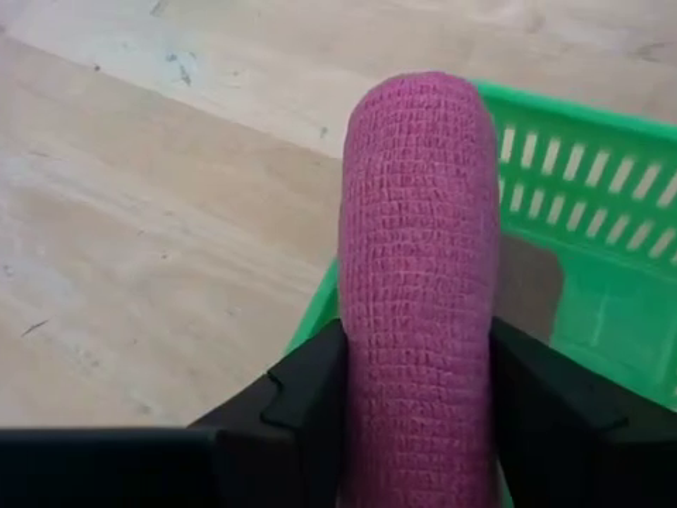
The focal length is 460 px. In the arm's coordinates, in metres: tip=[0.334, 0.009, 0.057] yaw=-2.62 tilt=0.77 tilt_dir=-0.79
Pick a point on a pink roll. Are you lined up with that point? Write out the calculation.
Pink roll: pixel (419, 268)
Going straight down, the gripper lands at: (412, 335)
Gap right in the picture ~ 0.005 m
Gap up in the picture ~ 0.007 m
Picture right, in the arm's axes = (cos(yaw), sin(yaw)) = (cos(-2.62), sin(-2.62)) = (-0.867, -0.498)
Picture up, in the arm's axes = (-sin(yaw), cos(yaw)) = (0.498, -0.867)
Move = gap right * picture right + gap up * picture up = 0.005 * (-0.867, -0.498) + 0.007 * (0.498, -0.867) = (-0.001, -0.009) m
Target = tip + move = (0.334, 0.009) + (-0.001, -0.009) = (0.333, 0.000) m
Distance to move = sqrt((-0.001)**2 + (-0.009)**2) = 0.009 m
Lined up (within 0.02 m)? 0.009 < 0.02, so yes
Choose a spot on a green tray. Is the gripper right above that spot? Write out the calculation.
Green tray: pixel (648, 239)
Going straight down, the gripper lands at: (412, 335)
Gap right in the picture ~ 0.073 m
Gap up in the picture ~ 0.039 m
Picture right, in the arm's axes = (cos(yaw), sin(yaw)) = (cos(-2.62), sin(-2.62)) = (-0.867, -0.498)
Picture up, in the arm's axes = (-sin(yaw), cos(yaw)) = (0.498, -0.867)
Move = gap right * picture right + gap up * picture up = 0.073 * (-0.867, -0.498) + 0.039 * (0.498, -0.867) = (-0.044, -0.070) m
Target = tip + move = (0.334, 0.009) + (-0.044, -0.070) = (0.290, -0.061) m
Distance to move = sqrt((-0.044)**2 + (-0.070)**2) = 0.083 m
Lined up (within 0.02 m)? 0.083 >= 0.02, so no
